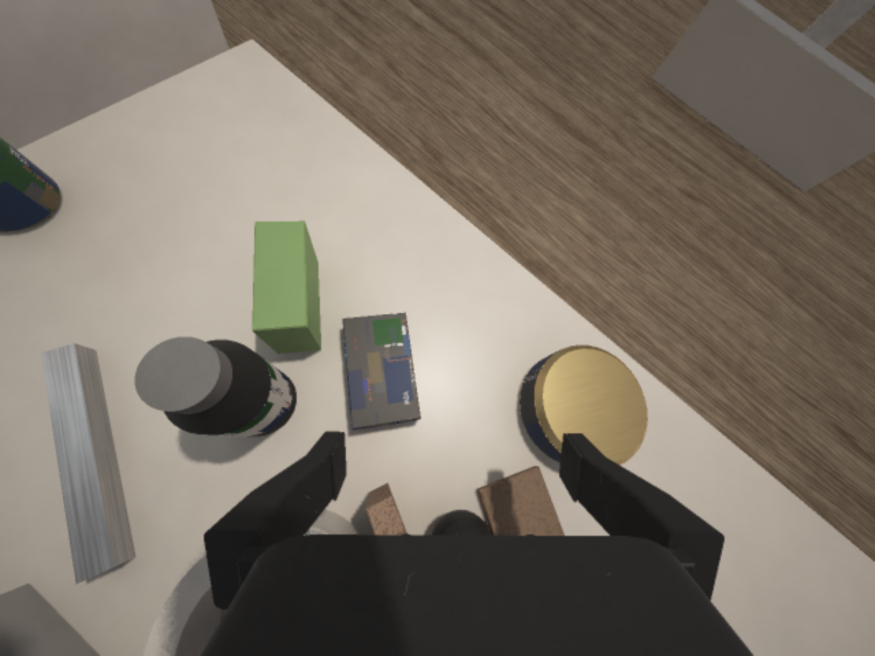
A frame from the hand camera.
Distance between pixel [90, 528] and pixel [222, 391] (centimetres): 13.0 cm
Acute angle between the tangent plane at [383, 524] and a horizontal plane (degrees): 0 degrees
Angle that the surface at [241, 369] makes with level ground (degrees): 64 degrees
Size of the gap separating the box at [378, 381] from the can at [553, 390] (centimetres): 7.6 cm
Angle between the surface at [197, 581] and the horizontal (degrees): 0 degrees
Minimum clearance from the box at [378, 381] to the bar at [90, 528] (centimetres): 13.5 cm
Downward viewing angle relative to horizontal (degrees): 69 degrees
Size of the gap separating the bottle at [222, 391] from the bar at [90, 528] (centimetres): 6.2 cm
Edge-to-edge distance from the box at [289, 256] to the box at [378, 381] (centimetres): 1.7 cm
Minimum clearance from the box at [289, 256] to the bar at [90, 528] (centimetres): 10.4 cm
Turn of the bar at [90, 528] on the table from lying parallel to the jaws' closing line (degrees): 66 degrees
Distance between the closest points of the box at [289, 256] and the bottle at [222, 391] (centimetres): 1.1 cm
